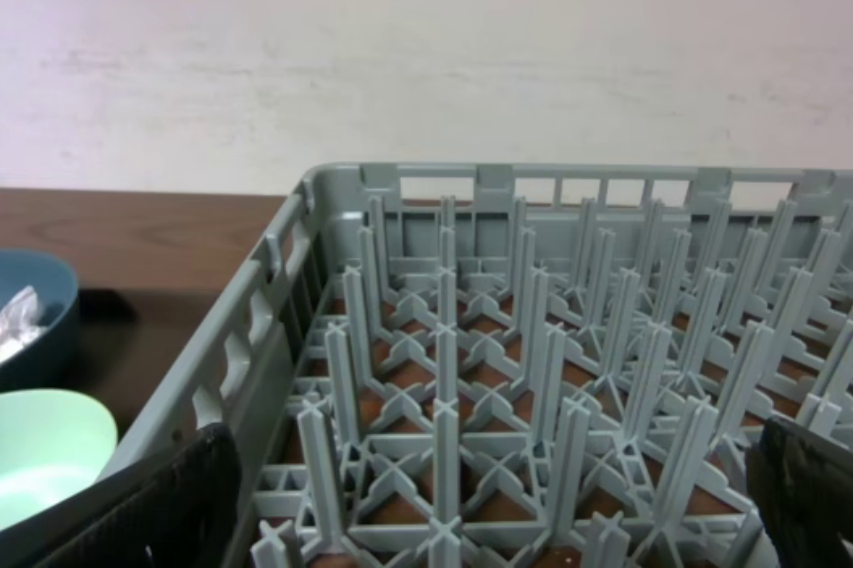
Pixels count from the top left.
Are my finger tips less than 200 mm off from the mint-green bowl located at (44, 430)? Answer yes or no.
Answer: No
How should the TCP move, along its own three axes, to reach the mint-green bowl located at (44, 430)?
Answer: Left 225 mm, down 110 mm, forward 133 mm
